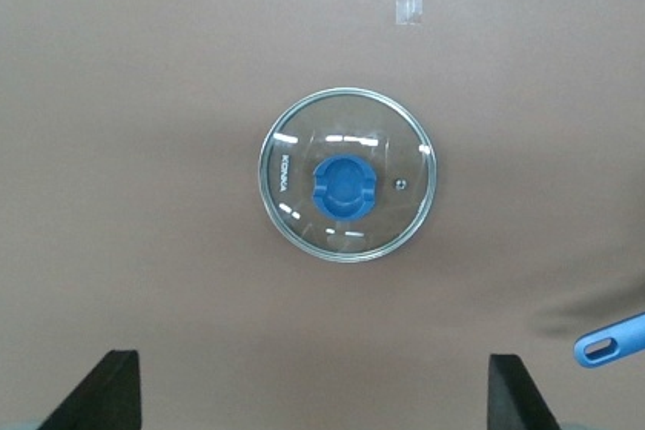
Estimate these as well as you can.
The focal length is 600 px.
Hey, is the blue knob within 200mm of your fingertips right now? Answer yes or no. Answer: No
